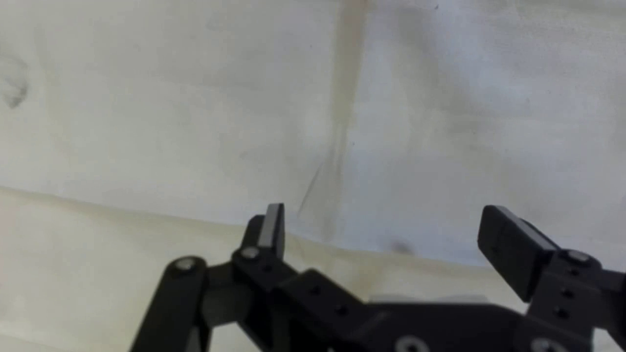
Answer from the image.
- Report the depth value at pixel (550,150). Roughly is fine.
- 18 cm.
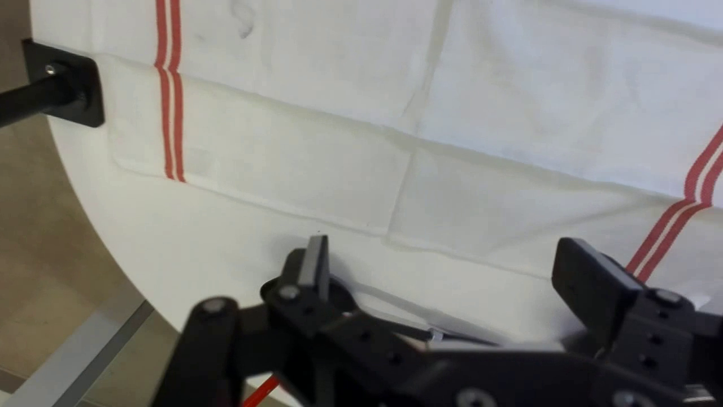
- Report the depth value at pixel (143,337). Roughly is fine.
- 187 cm.
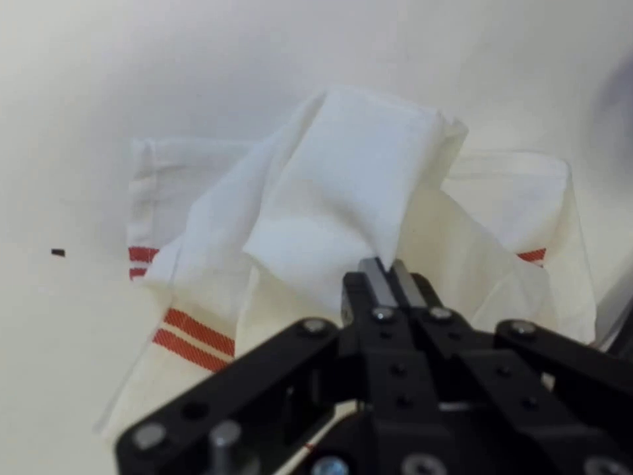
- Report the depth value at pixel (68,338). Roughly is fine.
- 28 cm.
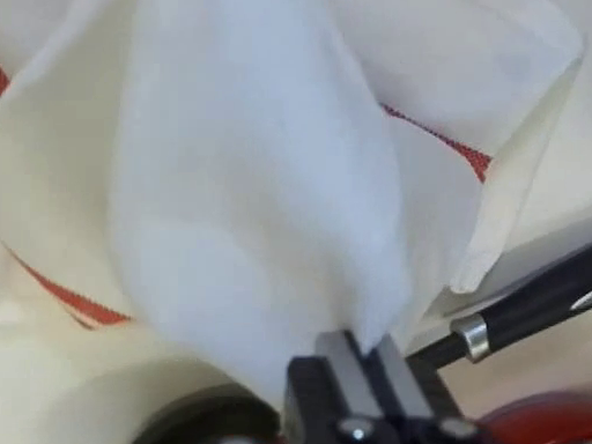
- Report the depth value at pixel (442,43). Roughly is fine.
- 37 cm.
